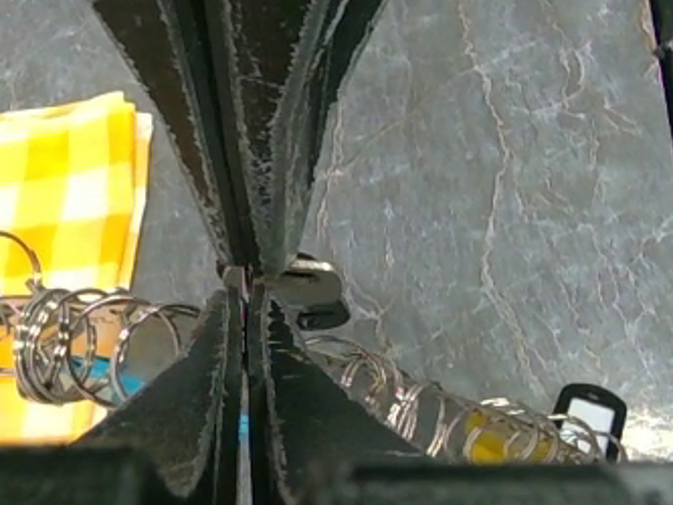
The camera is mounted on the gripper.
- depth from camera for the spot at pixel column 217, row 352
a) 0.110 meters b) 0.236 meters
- a
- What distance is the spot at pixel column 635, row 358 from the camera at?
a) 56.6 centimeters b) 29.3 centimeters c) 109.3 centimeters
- b
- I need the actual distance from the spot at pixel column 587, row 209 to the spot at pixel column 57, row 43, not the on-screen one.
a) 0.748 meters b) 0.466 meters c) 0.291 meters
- c
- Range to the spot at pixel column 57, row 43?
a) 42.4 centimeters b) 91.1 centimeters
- a
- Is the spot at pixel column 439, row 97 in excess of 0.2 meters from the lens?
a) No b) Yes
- b
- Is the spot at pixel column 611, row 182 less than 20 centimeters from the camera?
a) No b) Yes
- a
